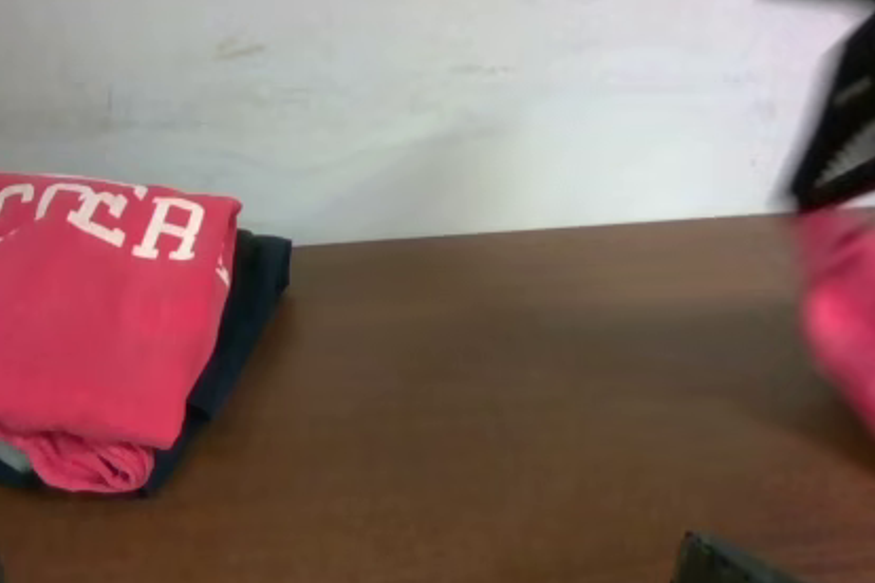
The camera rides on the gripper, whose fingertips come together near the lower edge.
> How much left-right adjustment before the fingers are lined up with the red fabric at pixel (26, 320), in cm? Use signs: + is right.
-15.9
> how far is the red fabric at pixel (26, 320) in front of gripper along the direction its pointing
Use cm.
23.9
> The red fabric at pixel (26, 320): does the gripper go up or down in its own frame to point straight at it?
down
